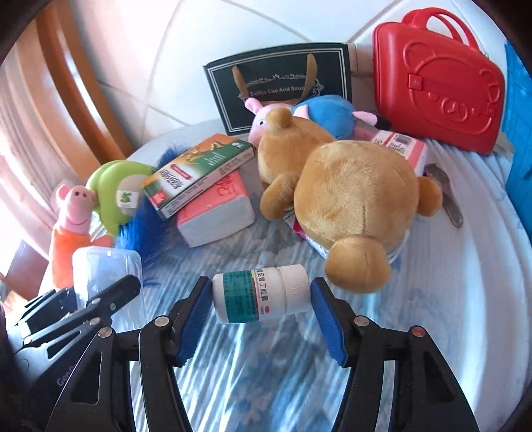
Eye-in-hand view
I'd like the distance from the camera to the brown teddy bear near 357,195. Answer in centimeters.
11.0 centimeters

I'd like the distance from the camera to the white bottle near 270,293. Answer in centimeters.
10.6 centimeters

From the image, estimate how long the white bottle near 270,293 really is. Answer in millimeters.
54 millimeters

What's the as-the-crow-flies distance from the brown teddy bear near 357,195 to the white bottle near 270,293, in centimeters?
7.4 centimeters

